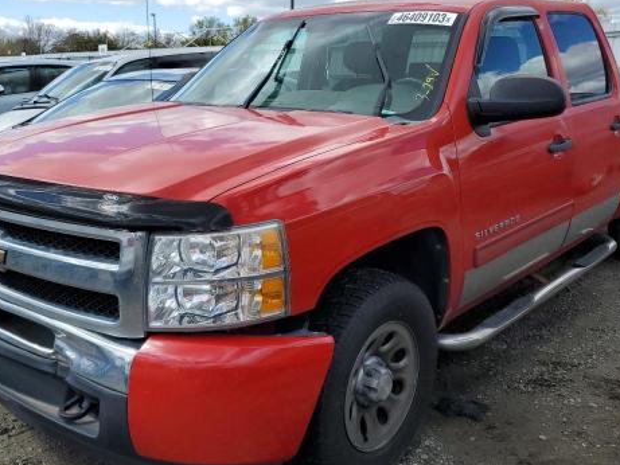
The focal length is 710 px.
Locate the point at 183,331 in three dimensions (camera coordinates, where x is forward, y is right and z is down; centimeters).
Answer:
(211, -38, 29)

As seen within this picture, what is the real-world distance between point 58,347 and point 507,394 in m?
2.25

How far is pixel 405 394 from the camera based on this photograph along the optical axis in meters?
2.85

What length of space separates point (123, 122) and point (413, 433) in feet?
5.90

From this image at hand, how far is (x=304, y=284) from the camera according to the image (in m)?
2.24

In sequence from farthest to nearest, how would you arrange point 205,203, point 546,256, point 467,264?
point 546,256 → point 467,264 → point 205,203

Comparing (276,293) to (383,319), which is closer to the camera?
(276,293)

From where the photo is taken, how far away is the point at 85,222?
2.15 metres

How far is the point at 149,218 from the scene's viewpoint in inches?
80.8

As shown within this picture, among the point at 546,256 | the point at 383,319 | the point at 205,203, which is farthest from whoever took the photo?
the point at 546,256

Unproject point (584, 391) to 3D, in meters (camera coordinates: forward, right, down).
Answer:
(3.59, 1.36, 0.79)

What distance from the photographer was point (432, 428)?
323 cm

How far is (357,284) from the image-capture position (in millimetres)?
2544

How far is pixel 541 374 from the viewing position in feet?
12.4

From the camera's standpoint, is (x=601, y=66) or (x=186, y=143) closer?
(x=186, y=143)

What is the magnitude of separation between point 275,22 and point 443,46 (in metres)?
1.19

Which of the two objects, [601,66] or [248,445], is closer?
[248,445]

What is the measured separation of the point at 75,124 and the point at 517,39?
223cm

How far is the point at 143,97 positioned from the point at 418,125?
564 centimetres

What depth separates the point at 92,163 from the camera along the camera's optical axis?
2406 mm

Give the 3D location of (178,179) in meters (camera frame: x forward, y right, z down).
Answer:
(2.20, -0.41, -0.17)

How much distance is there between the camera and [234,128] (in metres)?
2.87

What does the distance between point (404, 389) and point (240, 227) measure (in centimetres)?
113
